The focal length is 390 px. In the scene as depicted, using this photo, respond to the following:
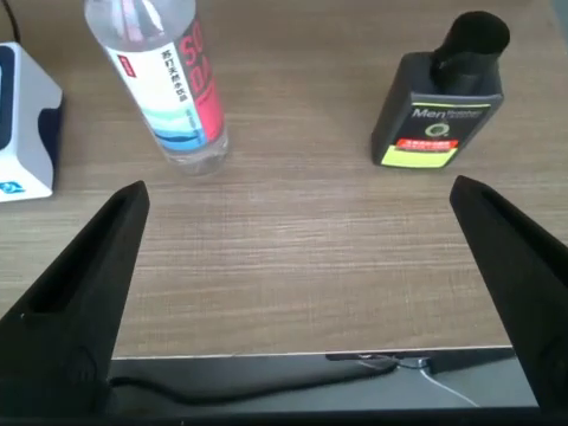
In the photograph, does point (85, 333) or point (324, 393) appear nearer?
point (85, 333)

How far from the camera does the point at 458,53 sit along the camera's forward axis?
0.690 feet

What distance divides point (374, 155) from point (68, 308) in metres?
0.281

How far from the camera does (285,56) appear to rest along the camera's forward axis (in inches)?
15.04

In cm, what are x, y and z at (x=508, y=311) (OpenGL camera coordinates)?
(5.4, -2.4, -9.5)

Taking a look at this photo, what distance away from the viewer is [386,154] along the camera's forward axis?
29.5cm

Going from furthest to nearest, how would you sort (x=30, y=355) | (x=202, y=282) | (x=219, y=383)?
(x=219, y=383)
(x=202, y=282)
(x=30, y=355)

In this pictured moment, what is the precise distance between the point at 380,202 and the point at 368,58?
6.07 inches

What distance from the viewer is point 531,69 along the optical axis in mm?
381

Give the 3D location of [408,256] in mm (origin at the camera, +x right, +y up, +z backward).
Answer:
(99, -34, -312)

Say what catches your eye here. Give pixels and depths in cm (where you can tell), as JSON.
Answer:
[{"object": "water bottle", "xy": [165, 88]}, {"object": "black bottle", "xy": [440, 107], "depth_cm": 23.5}, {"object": "counter", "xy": [281, 284], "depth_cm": 30.0}]

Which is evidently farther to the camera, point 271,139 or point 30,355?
point 271,139

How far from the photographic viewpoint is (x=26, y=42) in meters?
0.382

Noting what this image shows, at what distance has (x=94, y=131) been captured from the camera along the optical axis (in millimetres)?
348

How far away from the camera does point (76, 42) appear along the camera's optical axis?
15.16 inches

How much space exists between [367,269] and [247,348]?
110 millimetres

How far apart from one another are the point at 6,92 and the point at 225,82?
18.1 cm

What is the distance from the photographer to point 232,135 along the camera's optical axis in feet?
1.143
